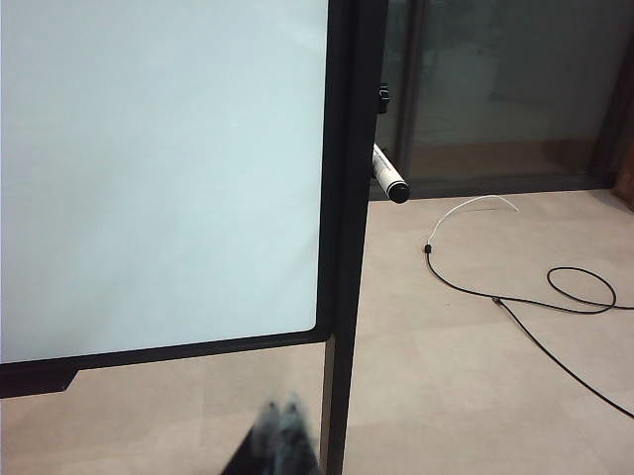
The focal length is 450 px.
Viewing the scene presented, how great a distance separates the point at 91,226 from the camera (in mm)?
340

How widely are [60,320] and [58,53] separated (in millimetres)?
215

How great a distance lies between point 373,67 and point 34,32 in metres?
0.210

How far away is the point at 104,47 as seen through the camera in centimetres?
28.0

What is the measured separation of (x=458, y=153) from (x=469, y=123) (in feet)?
0.544

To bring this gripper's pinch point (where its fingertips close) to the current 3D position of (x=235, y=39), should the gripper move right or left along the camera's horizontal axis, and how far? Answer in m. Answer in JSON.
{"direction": "left", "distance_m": 0.047}

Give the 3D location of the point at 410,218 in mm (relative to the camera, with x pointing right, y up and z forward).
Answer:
(432, 88, 2211)

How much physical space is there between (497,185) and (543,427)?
5.127ft

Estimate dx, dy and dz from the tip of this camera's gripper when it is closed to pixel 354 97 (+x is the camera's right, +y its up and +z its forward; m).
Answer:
(0.031, 0.134, 0.218)

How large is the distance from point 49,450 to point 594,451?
1364mm

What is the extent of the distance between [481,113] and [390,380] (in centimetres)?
156.5

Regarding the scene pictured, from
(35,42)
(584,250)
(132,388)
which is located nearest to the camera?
(35,42)

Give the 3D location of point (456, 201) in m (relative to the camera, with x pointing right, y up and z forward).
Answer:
(0.711, 0.185, 2.401)

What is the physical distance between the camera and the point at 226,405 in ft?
4.105

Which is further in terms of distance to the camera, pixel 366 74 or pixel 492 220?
pixel 492 220

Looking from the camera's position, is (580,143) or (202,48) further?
(580,143)

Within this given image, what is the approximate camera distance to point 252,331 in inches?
16.68

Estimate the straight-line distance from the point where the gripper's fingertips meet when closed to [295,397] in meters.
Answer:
1.261

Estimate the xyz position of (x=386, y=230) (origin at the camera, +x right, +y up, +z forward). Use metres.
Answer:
(0.300, 0.028, 2.100)

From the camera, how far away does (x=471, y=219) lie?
2.219 m

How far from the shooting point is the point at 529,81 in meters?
2.254

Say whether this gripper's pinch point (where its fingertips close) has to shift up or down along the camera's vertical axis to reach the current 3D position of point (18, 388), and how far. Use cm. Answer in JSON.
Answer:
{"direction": "down", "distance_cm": 9.4}

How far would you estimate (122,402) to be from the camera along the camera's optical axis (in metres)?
1.252

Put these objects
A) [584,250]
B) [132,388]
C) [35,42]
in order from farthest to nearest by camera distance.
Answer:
[584,250], [132,388], [35,42]

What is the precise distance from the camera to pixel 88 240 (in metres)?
0.346

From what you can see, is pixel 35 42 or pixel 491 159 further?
pixel 491 159

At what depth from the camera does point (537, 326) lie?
1.535m
